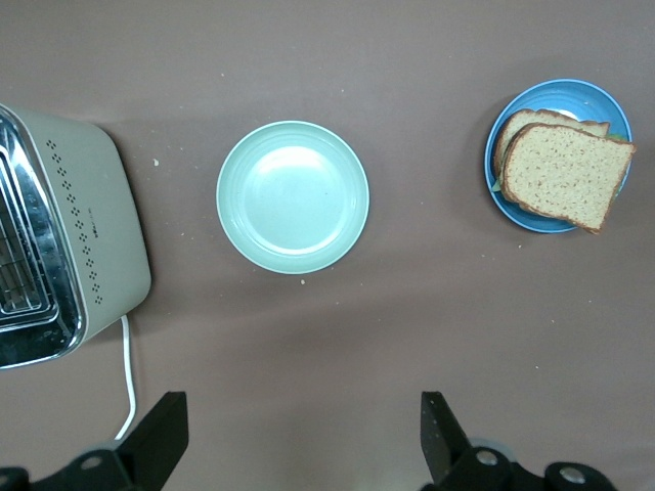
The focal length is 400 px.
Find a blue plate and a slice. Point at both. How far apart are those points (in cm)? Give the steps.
Blue plate: at (292, 189), depth ≈ 53.2 cm
Slice: at (563, 173), depth ≈ 48.6 cm
Gap across the image ≈ 34.0 cm
Depth gap = 53.2 − 48.6 = 4.6 cm
Straight-line distance = √(gap across the image² + depth gap²) = √(34.0² + 4.6²) = 34.3 cm
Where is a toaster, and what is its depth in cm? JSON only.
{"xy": [74, 260], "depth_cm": 37.6}
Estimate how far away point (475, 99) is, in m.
0.527
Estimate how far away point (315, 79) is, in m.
0.514
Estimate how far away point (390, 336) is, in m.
0.581
